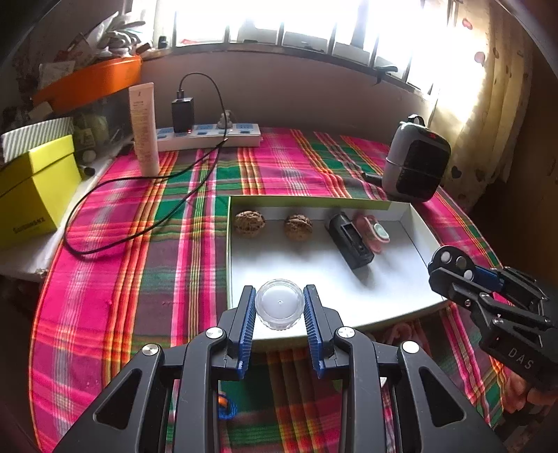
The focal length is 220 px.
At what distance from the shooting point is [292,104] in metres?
0.499

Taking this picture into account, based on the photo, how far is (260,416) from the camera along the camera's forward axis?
0.113 meters

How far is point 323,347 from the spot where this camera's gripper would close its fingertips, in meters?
0.061

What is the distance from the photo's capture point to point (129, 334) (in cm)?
13.4

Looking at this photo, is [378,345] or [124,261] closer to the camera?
[378,345]

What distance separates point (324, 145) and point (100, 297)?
0.482m

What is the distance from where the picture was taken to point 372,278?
0.207 m

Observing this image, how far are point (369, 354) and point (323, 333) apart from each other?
0.068 ft

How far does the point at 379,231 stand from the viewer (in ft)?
0.743

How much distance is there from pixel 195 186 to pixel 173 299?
0.168 m

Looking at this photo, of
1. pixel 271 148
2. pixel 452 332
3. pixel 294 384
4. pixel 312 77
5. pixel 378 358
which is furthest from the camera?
pixel 312 77

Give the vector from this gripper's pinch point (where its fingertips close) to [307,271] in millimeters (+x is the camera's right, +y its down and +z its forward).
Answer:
(28, -1, 73)

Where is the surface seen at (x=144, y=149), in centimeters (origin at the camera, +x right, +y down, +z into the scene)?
(-19.5, -12.7, 24.9)

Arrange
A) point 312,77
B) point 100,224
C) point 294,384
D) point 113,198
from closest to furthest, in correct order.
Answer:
point 294,384
point 100,224
point 113,198
point 312,77

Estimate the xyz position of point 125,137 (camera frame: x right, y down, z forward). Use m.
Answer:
(-0.382, -0.247, 0.389)

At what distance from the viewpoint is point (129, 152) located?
1.124 ft

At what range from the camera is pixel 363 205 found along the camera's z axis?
0.249 metres

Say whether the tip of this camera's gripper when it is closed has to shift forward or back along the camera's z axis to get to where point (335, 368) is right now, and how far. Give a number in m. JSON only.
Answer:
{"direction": "back", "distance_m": 0.066}

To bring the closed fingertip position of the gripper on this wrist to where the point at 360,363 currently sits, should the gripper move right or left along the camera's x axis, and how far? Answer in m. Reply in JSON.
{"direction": "right", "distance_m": 0.028}

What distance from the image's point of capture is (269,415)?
0.114 m

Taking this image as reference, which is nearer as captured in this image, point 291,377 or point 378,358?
point 378,358

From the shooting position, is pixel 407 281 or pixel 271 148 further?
pixel 271 148

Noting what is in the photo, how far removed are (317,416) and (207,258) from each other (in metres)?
0.171

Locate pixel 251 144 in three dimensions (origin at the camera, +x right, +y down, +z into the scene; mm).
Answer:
(-52, -173, 377)

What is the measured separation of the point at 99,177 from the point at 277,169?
12.90 inches

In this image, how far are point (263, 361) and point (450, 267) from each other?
16.0 cm

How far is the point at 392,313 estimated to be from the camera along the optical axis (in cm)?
18.1
